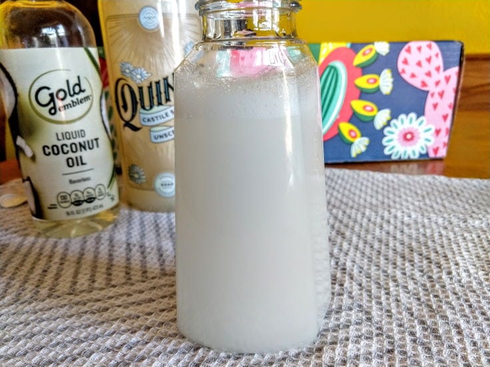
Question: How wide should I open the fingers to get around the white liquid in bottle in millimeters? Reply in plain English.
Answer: The white liquid in bottle: about 65 millimetres.

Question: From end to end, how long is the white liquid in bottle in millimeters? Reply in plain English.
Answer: 119 millimetres.

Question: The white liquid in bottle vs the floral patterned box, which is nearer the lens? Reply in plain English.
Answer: Going with the white liquid in bottle.

